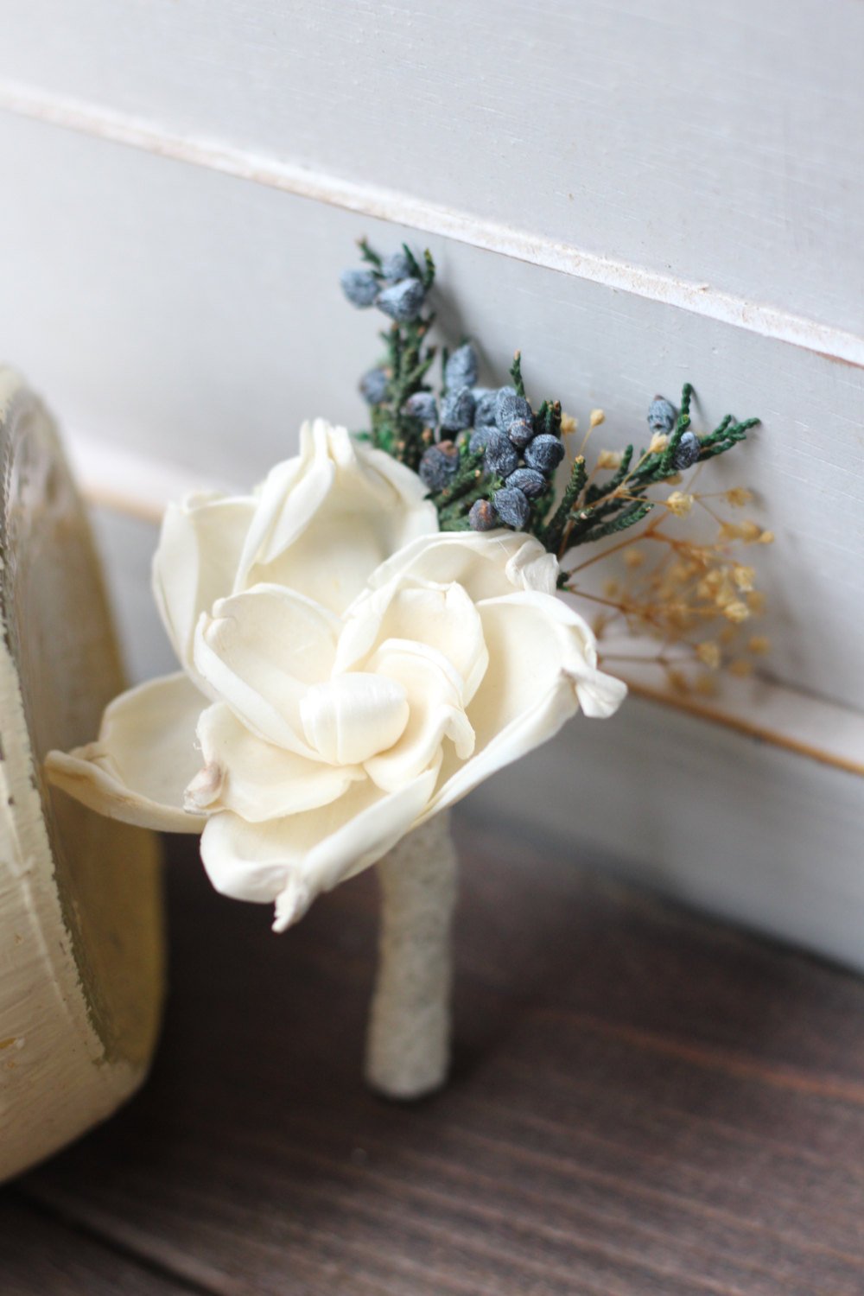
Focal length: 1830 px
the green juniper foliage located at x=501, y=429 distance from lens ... 253 mm
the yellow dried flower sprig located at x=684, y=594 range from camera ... 282 mm
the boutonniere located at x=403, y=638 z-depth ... 252 mm
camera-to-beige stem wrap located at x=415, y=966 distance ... 298 mm
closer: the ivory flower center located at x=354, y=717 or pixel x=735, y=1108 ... the ivory flower center located at x=354, y=717
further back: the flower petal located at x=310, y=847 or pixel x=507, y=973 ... pixel x=507, y=973
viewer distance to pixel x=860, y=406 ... 249 mm
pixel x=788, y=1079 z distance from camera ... 308 mm
